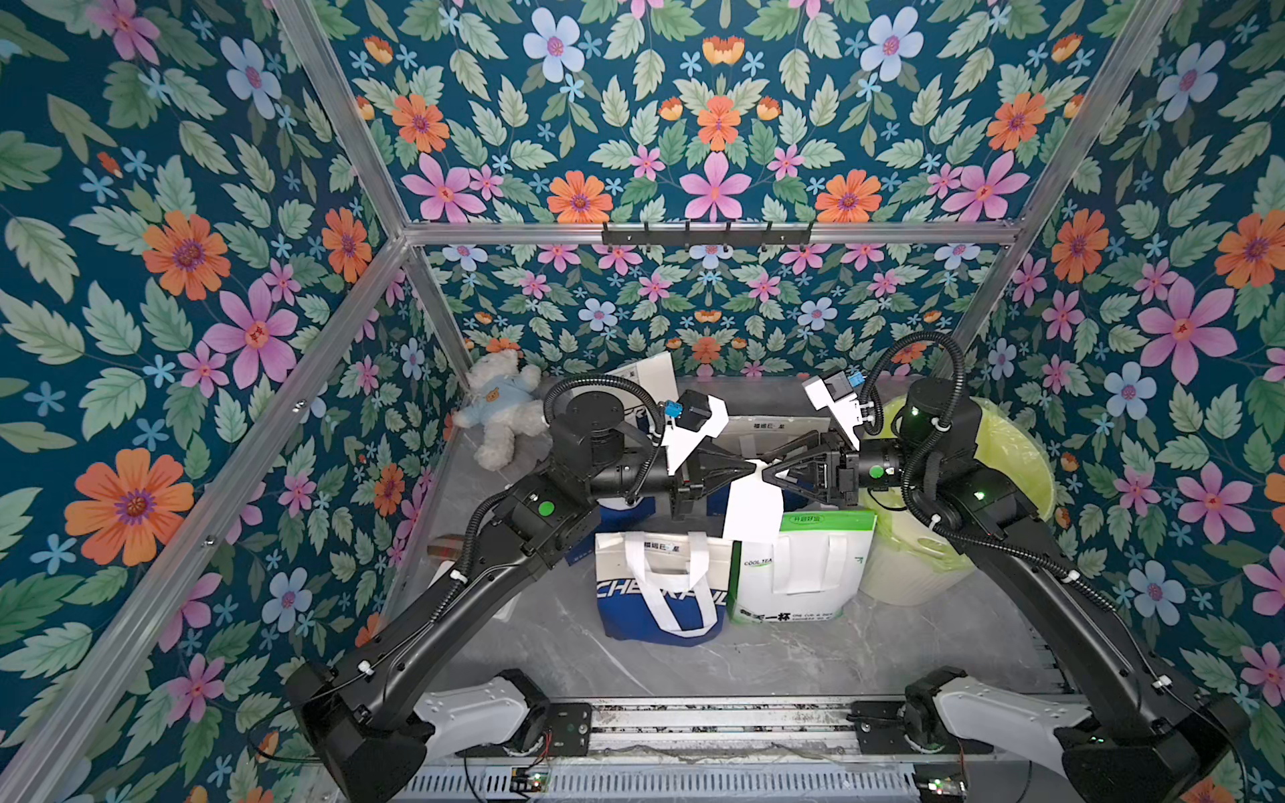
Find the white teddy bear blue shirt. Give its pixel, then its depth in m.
(500, 400), 1.071 m
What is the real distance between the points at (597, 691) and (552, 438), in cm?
53.1
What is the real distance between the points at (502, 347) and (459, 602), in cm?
85.9
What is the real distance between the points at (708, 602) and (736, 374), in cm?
69.0
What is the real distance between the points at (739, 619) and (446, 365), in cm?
88.6
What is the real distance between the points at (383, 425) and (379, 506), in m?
0.154
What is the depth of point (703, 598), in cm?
69.6
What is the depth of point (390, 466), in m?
0.960
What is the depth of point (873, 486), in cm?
55.6
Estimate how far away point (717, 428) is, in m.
0.492
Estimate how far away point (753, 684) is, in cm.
80.0
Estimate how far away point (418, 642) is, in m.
0.411
